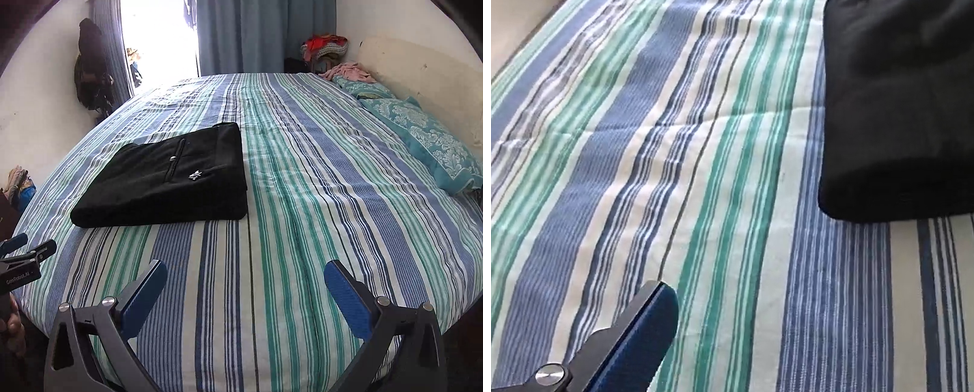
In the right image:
**Question:** Estimate depth: the point at (658, 117).
**Answer:** 14.1 inches

**Question:** Estimate the camera's range to the striped bed located at (780, 330).
**Answer:** 7.8 inches

**Question:** Could you tell me how far apart the point at (572, 259) and the striped bed located at (780, 330) really are?
**Answer:** 6.2 inches

**Question:** How far is the point at (572, 259) from me, looking through this camera?
**Answer:** 11.0 inches

**Question:** Check: the point at (625, 64) nearer than 10 inches to camera?
**Answer:** No

**Question:** does the camera sit more than 40 inches from the point at (510, 35)
**Answer:** Yes

**Question:** How far is the point at (744, 36) from me, looking through this camera?
**Answer:** 15.5 inches

